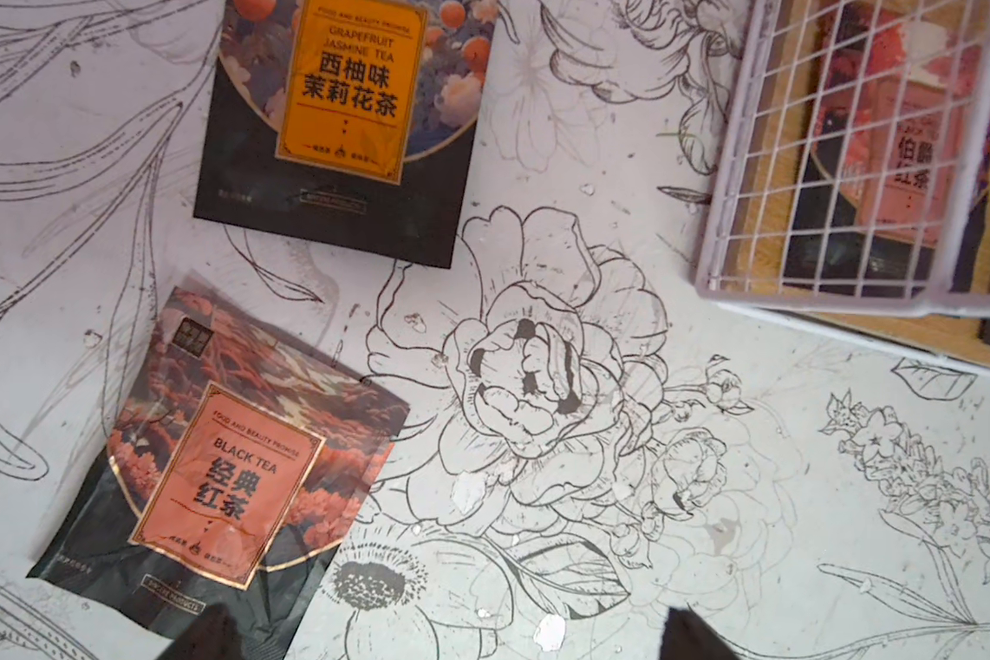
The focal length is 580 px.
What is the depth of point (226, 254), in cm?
17.4
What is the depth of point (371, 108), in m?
0.174
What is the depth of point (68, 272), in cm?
16.6
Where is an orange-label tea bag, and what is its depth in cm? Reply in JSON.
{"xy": [241, 463], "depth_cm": 17.2}
